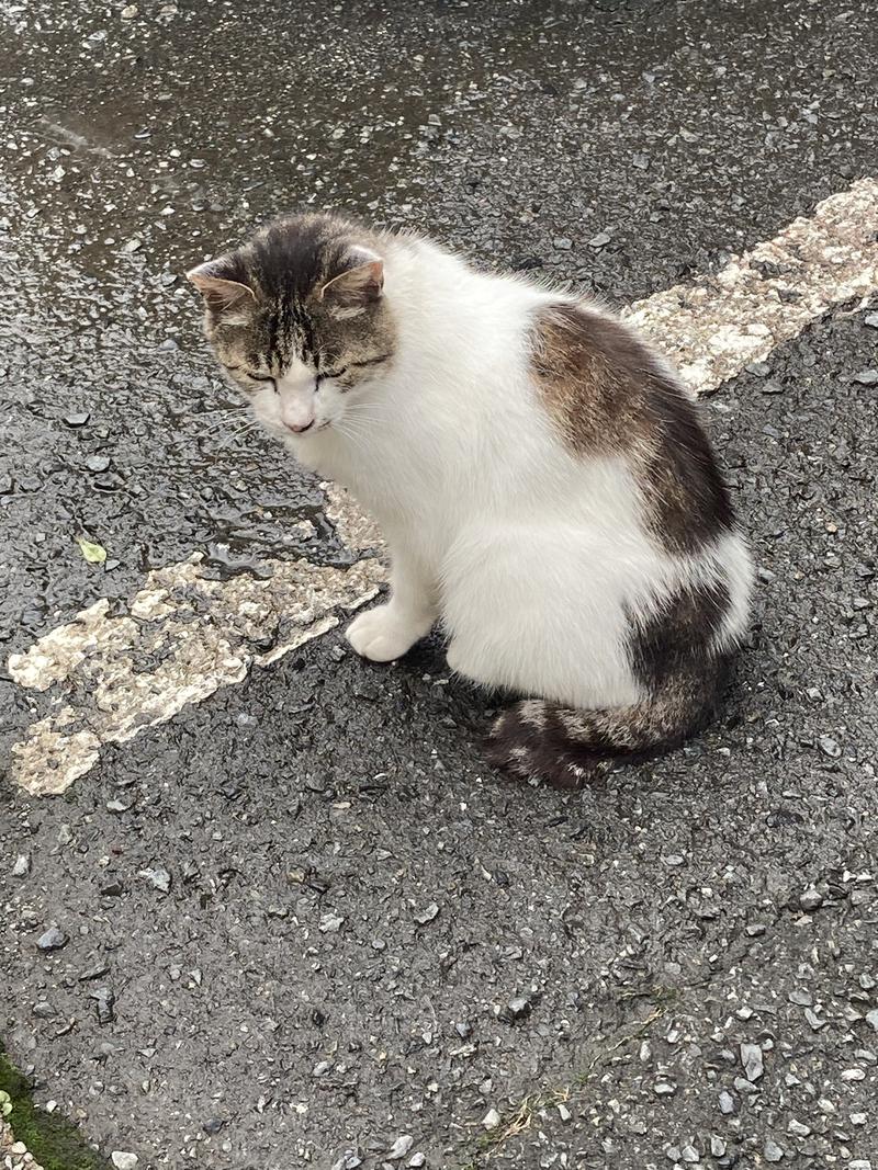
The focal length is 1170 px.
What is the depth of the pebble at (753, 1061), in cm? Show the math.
Edges: (750, 1043), (754, 1083)
Physical span ≈ 6.9 cm
Apparent span = √((754 − 750)² + (1083 − 1043)²) = 40 px
Distance = focal length × physical span / apparent span = 1170 × 6.9 / 40 = 201.8 cm
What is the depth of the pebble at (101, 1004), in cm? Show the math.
Edges: (98, 986), (111, 1021)
Physical span ≈ 6.9 cm
Apparent span = √((111 − 98)² + (1021 − 986)²) = 37 px
Distance = focal length × physical span / apparent span = 1170 × 6.9 / 37 = 218.2 cm
